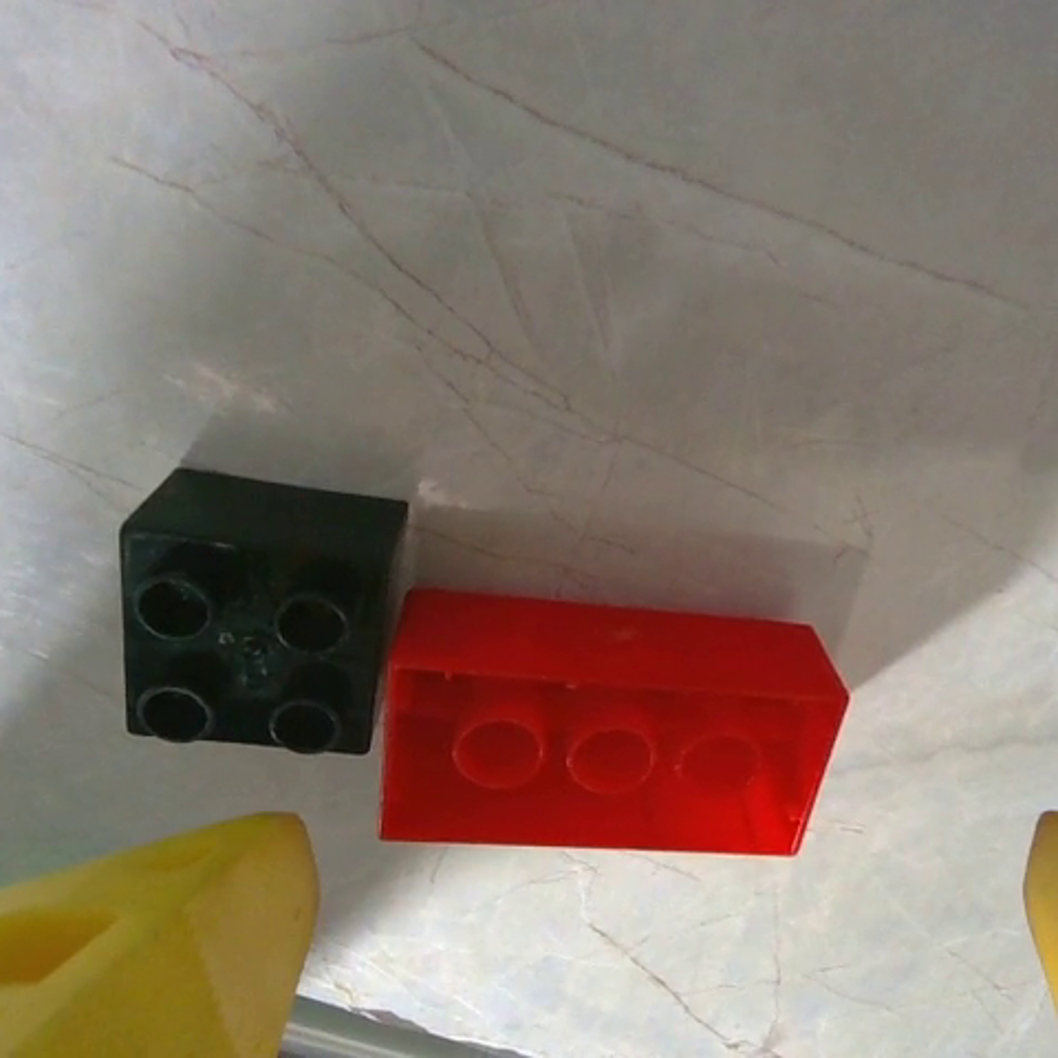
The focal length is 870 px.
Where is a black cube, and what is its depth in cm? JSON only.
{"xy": [258, 616], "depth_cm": 11.1}
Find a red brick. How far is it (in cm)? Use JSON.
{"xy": [611, 730], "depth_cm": 12.3}
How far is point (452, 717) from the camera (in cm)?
12.2
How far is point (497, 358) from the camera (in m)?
0.12
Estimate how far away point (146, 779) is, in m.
0.14
